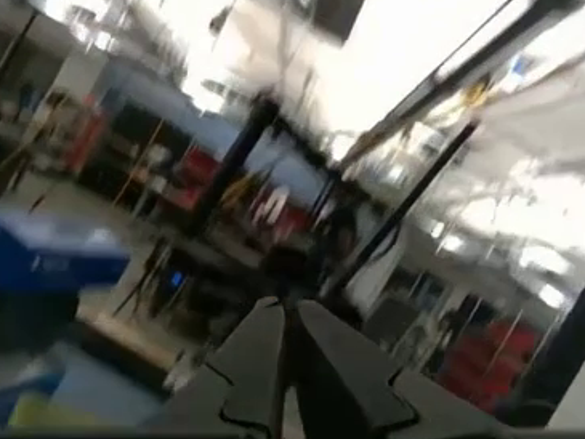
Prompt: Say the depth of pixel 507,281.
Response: Approximately 447.2 centimetres.

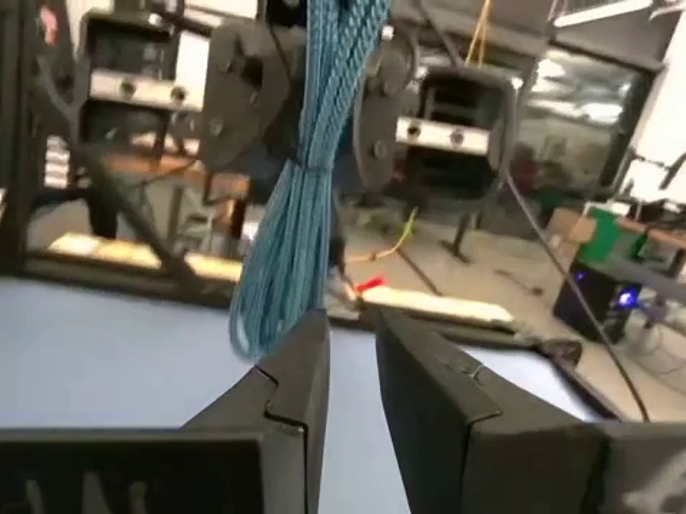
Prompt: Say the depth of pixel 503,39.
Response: Approximately 462.4 centimetres.

